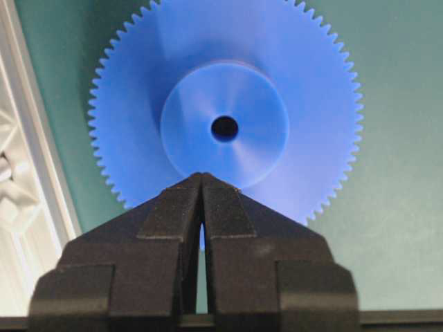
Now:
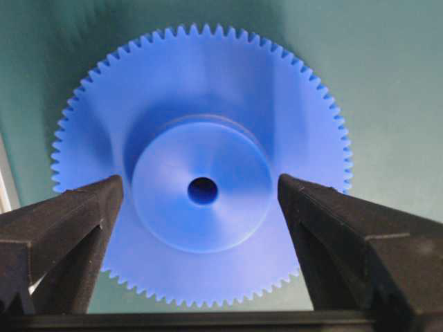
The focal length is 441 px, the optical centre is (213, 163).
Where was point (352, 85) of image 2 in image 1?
[353, 26]
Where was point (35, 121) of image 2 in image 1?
[72, 89]
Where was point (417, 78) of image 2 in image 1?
[412, 14]
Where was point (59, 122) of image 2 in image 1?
[94, 80]
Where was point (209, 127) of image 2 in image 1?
[225, 66]
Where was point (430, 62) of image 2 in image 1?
out of view
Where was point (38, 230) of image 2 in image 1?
on the gripper
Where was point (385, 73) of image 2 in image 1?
[382, 12]
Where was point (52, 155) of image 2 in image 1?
[89, 113]
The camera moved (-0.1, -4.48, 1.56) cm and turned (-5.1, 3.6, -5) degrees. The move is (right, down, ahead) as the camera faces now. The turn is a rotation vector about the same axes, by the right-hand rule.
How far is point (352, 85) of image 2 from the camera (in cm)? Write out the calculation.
In image 1: (353, 26)
Lens distortion: small
Corrected for the turn = (353, 26) rotated by (5.1, -3.6, 5) degrees = (340, -3)
Disparity in y = -3 − 85 = -88 px
Pixels from centre = -3 − 163 = -166 px
Depth = (focal length × move down − pixels from centre × move ahead) / disparity = (441 × (-4.48) − (-166) × 1.56) / (-88) = (-1975.68 − (-258.96)) / (-88) = -1716.72 / (-88) = 19.5 cm
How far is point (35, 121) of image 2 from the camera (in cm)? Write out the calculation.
In image 1: (72, 89)
Lens distortion: small
Corrected for the turn = (72, 89) rotated by (5.1, -3.6, 5) degrees = (47, 32)
Disparity in y = 32 − 121 = -89 px
Pixels from centre = 32 − 163 = -131 px
Depth = (focal length × move down − pixels from centre × move ahead) / disparity = (441 × (-4.48) − (-131) × 1.56) / (-89) = (-1975.68 − (-204.36)) / (-89) = -1771.32 / (-89) = 19.9 cm
